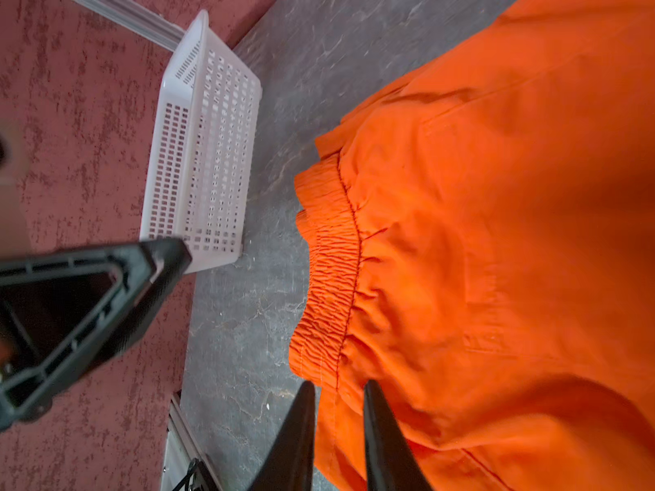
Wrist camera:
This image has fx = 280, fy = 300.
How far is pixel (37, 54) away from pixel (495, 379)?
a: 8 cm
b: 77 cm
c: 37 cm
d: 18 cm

b

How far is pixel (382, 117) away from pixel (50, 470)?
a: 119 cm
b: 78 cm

b

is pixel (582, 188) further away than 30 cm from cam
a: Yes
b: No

b

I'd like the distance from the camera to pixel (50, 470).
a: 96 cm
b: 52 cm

b

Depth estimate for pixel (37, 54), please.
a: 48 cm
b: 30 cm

a

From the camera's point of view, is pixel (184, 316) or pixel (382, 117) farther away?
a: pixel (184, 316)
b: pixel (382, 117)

a

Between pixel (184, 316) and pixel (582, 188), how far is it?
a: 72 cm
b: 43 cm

a

